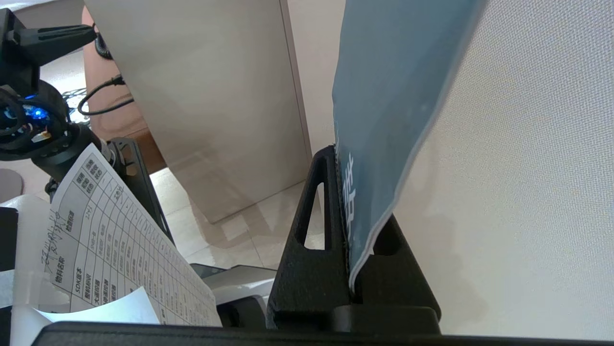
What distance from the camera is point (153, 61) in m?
0.655

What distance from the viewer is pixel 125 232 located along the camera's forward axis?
29.0cm

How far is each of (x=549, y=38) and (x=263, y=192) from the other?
0.979 metres

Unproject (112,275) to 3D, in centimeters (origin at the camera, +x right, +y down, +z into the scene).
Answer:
(-15.3, 8.1, 24.7)

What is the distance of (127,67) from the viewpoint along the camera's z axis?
0.641 m

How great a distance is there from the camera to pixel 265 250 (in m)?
1.011

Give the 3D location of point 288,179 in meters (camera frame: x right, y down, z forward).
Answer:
(-0.059, 0.018, 1.101)

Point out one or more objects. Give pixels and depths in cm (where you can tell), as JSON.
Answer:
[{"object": "printed paper sheet", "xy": [111, 240], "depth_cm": 26.5}, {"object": "sign", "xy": [383, 96]}]

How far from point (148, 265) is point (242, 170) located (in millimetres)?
675

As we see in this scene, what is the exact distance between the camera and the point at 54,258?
0.193 meters

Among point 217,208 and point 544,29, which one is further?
point 217,208

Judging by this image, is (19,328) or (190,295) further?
(190,295)

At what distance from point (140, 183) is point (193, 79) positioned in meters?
0.324

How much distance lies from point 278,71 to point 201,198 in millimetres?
468

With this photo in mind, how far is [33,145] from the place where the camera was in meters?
0.405

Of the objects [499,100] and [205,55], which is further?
[205,55]

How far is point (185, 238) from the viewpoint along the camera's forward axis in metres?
1.107

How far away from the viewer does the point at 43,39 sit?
0.371 metres
